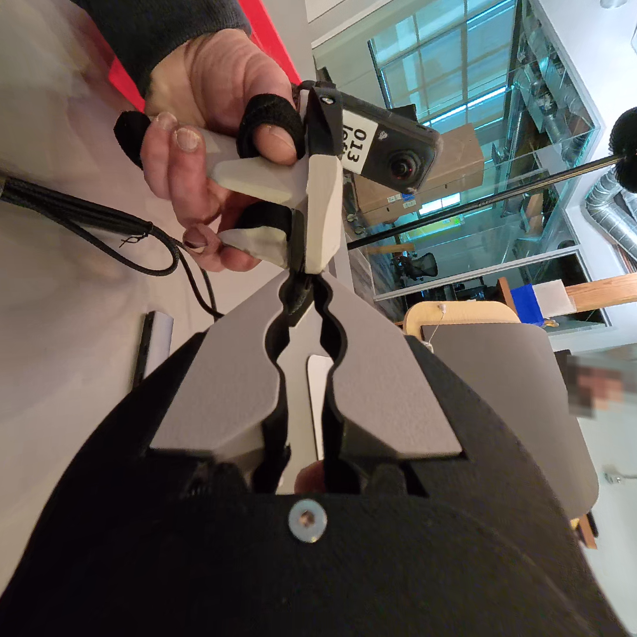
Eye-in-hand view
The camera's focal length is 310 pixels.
Question: how far away is the hub @ (158, 336) from the camera in this shot
(in metres)
Answer: Its depth is about 0.24 m.

Question: I need to know if the surface at (310, 459) is closer than 0.2 m to the camera.
Answer: Nope.

Question: Tell me the distance from the viewpoint to the surface at (323, 25). (in metres)
Answer: 4.12 m or so.

Question: How far away from the viewer does the surface at (385, 149) sit, in metres?
Answer: Estimated at 0.22 m.

